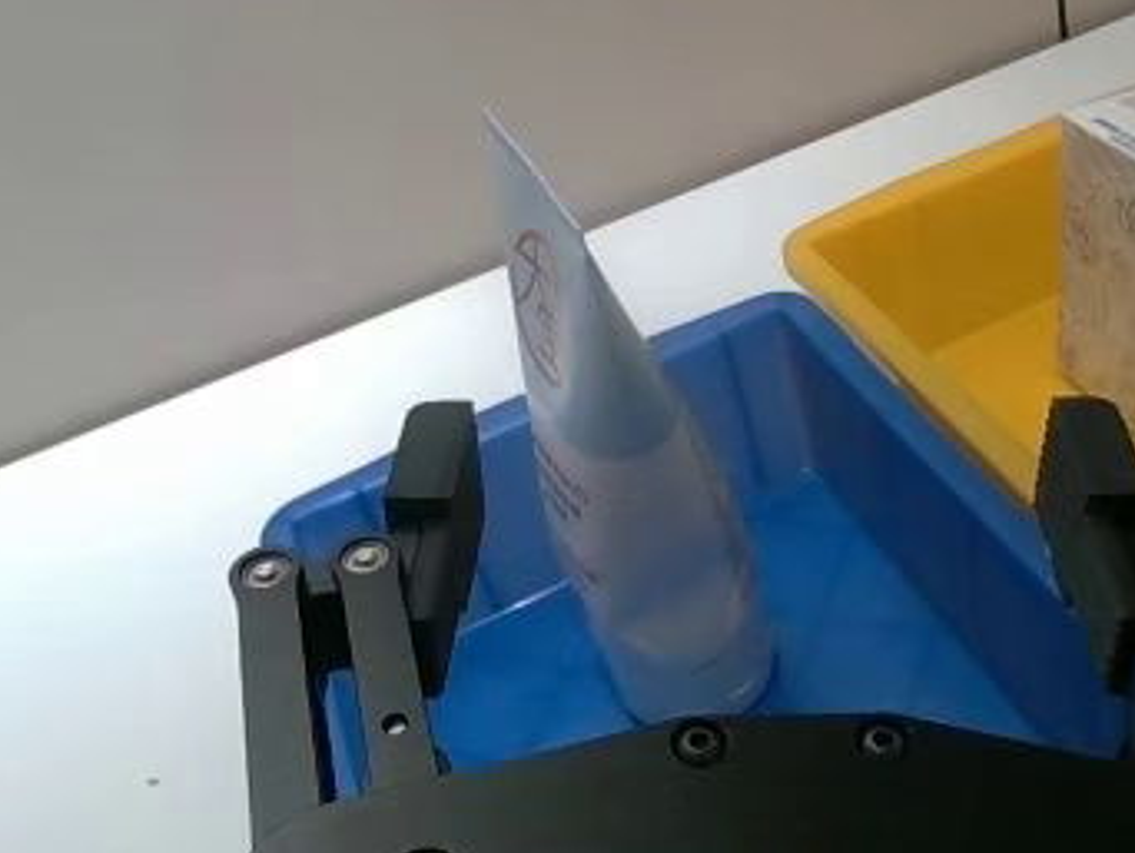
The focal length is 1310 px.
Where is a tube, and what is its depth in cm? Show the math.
Position in the image: (625, 466)
Edge pixels: (534, 448), (671, 387)
Size in pixels = sqrt((671 - 534)^2 + (448 - 387)^2) = 150 px
Real size: about 3.2 cm
Depth = focal length * real size / size in pixels = 1310 * 3.2 / 150 = 27.9 cm
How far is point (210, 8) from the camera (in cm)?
45.9
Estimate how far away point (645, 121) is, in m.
0.565
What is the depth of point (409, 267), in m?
0.548
